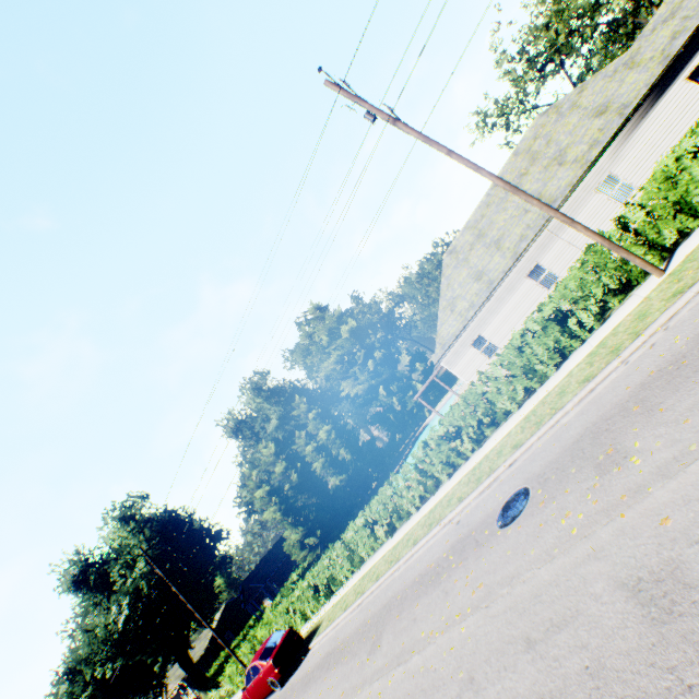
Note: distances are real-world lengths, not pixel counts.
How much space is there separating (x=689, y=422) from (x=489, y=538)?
467 cm

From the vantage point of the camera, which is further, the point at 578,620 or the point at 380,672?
the point at 380,672

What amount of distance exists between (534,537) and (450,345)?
16510 mm

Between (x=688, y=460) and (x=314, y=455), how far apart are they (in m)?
43.2

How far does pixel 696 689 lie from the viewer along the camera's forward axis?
290cm

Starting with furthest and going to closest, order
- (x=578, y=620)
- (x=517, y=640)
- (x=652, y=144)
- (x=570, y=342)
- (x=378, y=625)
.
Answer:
(x=652, y=144), (x=570, y=342), (x=378, y=625), (x=517, y=640), (x=578, y=620)

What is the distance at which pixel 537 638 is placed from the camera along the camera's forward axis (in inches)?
186

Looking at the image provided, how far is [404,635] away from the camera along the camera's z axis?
8352 millimetres

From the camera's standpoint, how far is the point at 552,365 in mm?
11656

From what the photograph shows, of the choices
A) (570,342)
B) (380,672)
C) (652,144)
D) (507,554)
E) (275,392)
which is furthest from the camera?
(275,392)

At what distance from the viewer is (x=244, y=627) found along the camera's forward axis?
5728cm

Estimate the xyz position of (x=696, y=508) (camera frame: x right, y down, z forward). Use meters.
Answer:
(3.97, 1.82, 4.00)

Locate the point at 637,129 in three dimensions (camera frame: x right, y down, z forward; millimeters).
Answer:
(13381, -10232, 16250)

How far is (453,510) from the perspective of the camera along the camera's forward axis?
11.1 metres

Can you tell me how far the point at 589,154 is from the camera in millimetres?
17297

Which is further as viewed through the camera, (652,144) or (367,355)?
(367,355)

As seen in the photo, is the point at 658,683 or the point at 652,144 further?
the point at 652,144

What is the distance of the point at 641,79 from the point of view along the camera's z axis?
1605 cm

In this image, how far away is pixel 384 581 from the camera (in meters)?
12.9

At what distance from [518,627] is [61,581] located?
168 ft

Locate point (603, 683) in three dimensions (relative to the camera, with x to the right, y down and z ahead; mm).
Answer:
(2603, 3420, 3582)

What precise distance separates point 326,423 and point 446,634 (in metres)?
43.2

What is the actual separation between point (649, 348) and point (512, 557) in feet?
17.2
